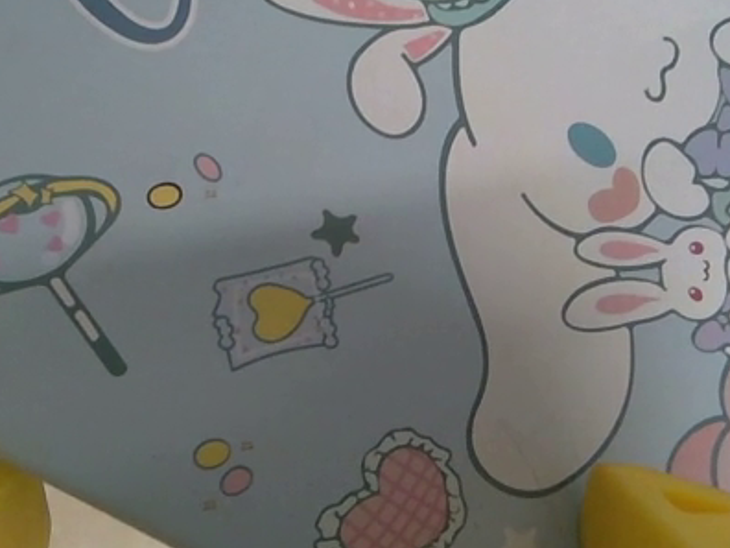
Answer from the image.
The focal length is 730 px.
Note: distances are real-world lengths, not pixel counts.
A straight line from the spot at pixel <54, 155> to the spot at pixel <325, 310> would be 3.6 cm long.
The actual distance between the spot at pixel <439, 428> and the spot at pixel <561, 523> is close to 2.0 cm.
The distance of the spot at pixel <524, 268> from the spot at pixel <583, 362> is about 1.5 cm.
